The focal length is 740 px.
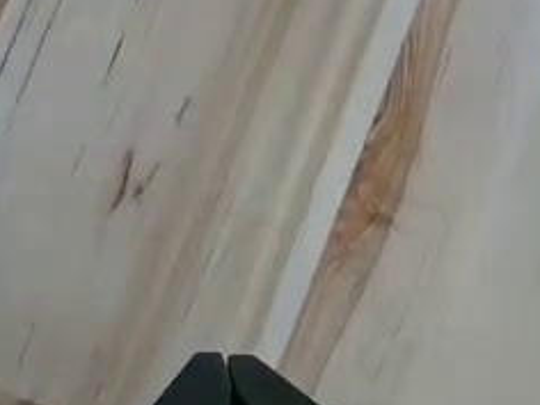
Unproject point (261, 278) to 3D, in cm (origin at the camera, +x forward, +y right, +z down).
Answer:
(15.2, -0.2, 1.6)

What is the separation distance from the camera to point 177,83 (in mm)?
146

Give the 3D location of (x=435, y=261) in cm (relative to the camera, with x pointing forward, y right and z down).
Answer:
(17.4, 3.7, 1.4)

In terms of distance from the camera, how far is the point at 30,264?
13.0 cm

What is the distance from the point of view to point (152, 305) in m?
0.14

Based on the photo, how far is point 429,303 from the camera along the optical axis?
6.81 inches

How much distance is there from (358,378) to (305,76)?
0.07m

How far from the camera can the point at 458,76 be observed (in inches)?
7.09

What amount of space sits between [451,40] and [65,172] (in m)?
0.10

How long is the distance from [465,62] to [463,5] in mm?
13

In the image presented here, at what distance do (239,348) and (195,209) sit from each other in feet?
0.10

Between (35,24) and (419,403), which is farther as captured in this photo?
(419,403)

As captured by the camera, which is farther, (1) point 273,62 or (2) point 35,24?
(1) point 273,62

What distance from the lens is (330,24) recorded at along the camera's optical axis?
16.4 cm

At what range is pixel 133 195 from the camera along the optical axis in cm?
14.0

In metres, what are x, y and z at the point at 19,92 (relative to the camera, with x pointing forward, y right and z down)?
(0.131, -0.045, -0.020)

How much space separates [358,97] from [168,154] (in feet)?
0.15

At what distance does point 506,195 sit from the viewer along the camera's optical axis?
185 millimetres

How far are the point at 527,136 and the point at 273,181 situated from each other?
0.232ft

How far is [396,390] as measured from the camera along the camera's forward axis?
0.550ft
